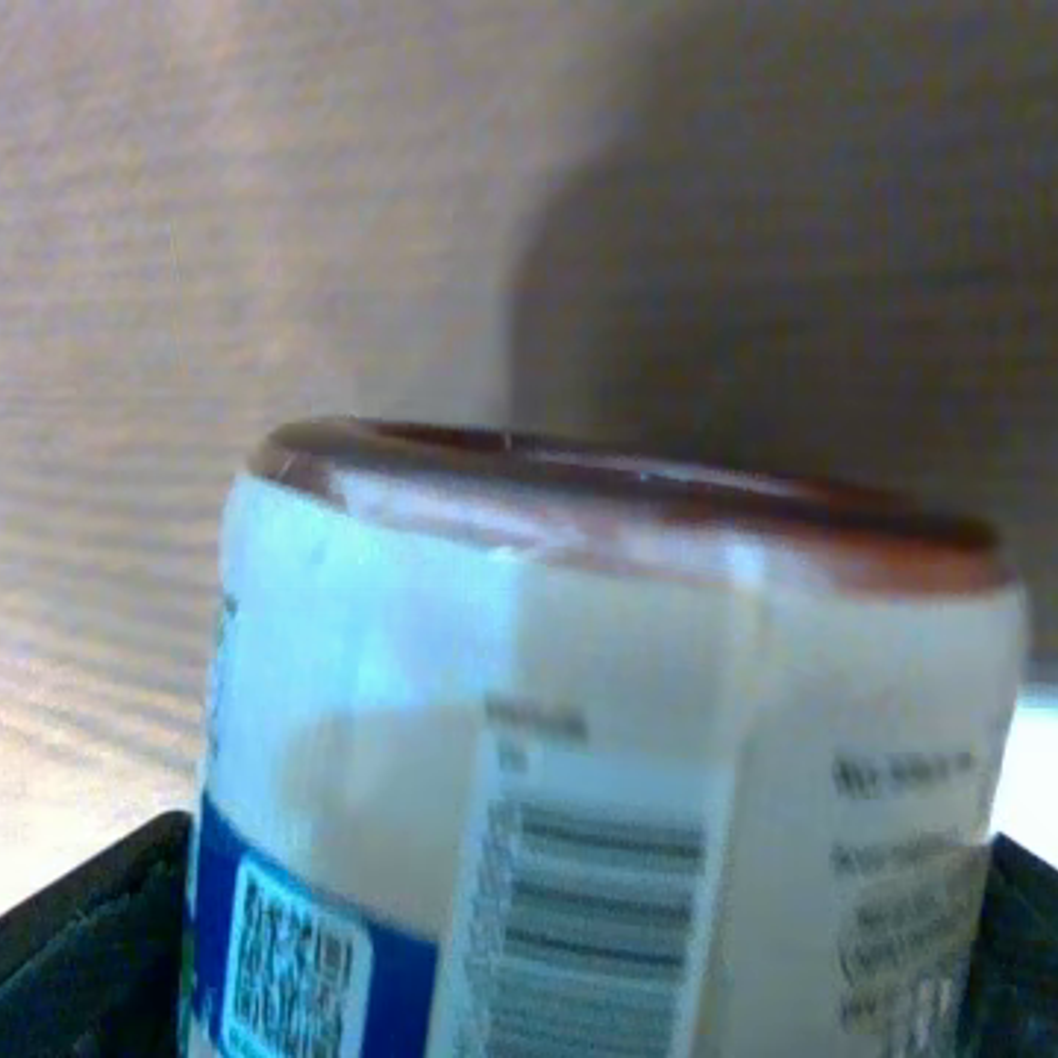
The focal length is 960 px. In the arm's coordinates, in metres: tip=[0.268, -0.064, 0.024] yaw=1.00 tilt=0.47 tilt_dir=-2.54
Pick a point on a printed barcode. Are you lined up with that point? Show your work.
Printed barcode: at (583, 936)
Going straight down, the gripper lands at: (669, 710)
Error right in the image ~ 0.016 m, ignoring height (the point only appears left of the landing spot because of the viewpoint)
Error up in the image ~ 0.016 m, ignoring height (the point only appears below the landing spot because of the viewpoint)
Image right, in the arm's axes = (cos(yaw), sin(yaw)) = (cos(1.00), sin(1.00)) = (0.540, 0.841)
Image up, in the arm's axes = (-sin(yaw), cos(yaw)) = (-0.841, 0.540)
Move = error right * image right + error up * image up = 0.016 * (0.540, 0.841) + 0.016 * (-0.841, 0.540) = (-0.005, 0.022) m
Target = tip + move = (0.268, -0.064) + (-0.005, 0.022) = (0.263, -0.042) m
Length of the move = sqrt((-0.005)**2 + 0.022**2) = 0.023 m
Lined up (within 0.02 m)? 0.023 >= 0.02, so no
